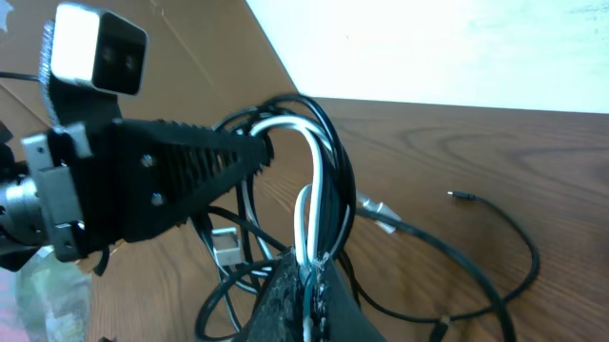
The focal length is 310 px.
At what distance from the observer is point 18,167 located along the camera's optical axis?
0.18m

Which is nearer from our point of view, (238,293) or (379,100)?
(238,293)

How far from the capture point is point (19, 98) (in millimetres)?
683

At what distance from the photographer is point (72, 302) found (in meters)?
0.83

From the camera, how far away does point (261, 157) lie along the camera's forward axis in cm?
17.0

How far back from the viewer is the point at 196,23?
2.719 ft

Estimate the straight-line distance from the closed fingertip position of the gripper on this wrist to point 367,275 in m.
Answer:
0.33

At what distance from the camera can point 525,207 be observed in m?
0.36

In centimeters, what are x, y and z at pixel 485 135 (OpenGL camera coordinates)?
(28.7, 5.3, -47.7)

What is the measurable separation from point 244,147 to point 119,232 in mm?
81

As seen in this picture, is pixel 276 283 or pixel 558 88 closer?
pixel 276 283

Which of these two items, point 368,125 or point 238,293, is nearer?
point 238,293

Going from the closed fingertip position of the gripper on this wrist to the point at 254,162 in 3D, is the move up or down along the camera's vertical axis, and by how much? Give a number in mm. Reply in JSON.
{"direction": "up", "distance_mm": 38}

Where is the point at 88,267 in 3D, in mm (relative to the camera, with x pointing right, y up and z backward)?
(-580, -268, -831)

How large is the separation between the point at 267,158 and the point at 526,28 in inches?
16.93

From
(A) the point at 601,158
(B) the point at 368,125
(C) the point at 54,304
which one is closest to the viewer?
(A) the point at 601,158

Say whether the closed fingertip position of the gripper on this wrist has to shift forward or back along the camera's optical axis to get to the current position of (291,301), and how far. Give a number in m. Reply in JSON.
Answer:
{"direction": "back", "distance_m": 0.029}

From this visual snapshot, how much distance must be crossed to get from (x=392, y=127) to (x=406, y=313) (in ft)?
1.25

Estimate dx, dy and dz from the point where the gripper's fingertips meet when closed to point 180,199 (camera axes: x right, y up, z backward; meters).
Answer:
(-0.066, 0.019, -0.073)

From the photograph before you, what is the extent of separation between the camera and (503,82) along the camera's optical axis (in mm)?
474

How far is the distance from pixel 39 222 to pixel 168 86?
0.74m

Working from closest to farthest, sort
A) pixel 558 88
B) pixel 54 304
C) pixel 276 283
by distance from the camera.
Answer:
pixel 276 283 → pixel 558 88 → pixel 54 304

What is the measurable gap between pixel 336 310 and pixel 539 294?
0.33 meters

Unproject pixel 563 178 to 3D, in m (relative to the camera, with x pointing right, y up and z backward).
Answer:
(0.311, -0.011, -0.362)

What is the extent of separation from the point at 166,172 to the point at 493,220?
368 mm

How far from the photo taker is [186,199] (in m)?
0.17

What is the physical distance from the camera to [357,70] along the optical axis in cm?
72.4
